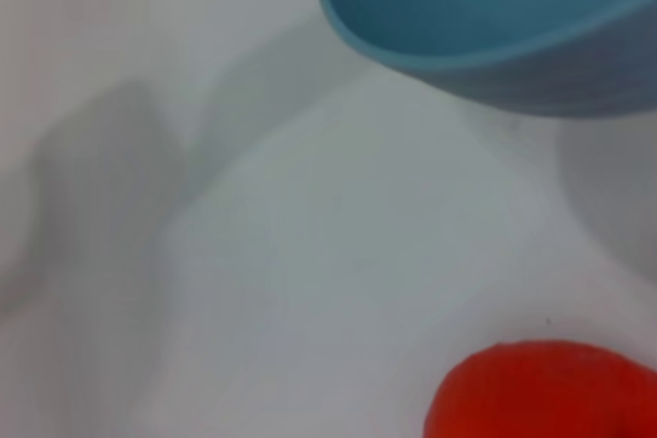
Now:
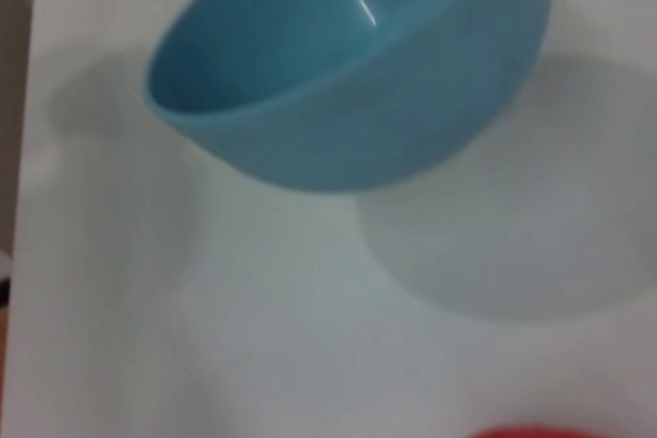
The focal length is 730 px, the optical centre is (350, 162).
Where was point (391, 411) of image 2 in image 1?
out of view
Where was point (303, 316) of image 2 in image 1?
[311, 424]
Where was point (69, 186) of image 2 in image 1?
[13, 295]
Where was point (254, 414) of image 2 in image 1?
out of view
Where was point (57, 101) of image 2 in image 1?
out of view
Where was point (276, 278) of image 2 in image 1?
[272, 379]
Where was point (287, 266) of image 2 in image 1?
[283, 362]
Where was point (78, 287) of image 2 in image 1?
[33, 419]
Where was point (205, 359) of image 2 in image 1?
out of view
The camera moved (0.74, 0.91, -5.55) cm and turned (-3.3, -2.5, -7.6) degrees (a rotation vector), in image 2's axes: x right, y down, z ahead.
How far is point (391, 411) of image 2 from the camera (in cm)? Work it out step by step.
In image 1: out of view, so can't triangulate
Estimated depth ≈ 29.0 cm
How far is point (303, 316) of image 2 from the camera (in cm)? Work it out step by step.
In image 1: (311, 424)
Lens distortion: small
With the camera's turn undone = (311, 424) rotated by (3.3, 2.5, 7.6) degrees = (312, 372)
Disparity in y = 372 - 316 = 56 px
Pixels from centre = 372 - 162 = 210 px
Depth = (focal length × move down - pixels from centre × move ahead) / disparity = (730 × 0.91 - 210 × (-5.55)) / 56 = (664.3 - (-1165.5)) / 56 = 1829.8 / 56 = 32.7 cm
